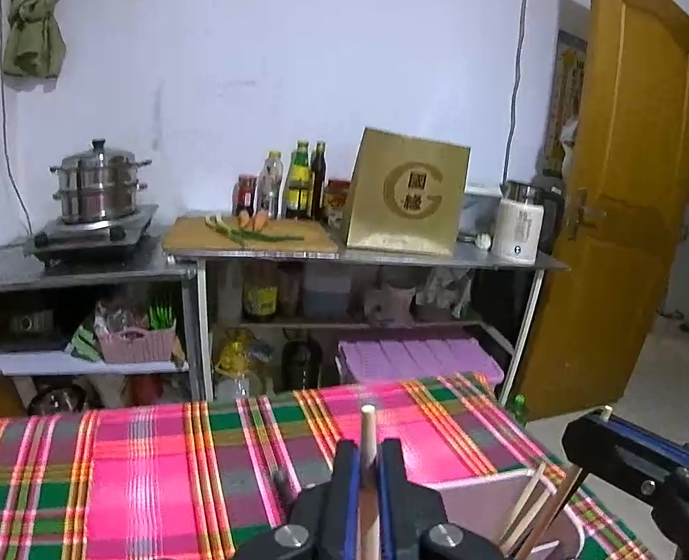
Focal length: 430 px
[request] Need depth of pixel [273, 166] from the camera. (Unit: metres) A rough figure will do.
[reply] about 1.4 metres
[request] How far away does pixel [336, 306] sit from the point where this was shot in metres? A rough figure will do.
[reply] about 1.5 metres
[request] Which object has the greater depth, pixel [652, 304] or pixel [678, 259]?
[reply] pixel [678, 259]
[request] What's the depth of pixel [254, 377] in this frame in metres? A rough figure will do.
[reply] about 1.4 metres
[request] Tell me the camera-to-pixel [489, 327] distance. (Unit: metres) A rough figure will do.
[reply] about 1.5 metres
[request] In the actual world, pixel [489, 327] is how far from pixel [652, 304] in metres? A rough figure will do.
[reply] about 0.9 metres
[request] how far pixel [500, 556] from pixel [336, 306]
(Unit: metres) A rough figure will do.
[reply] about 1.4 metres
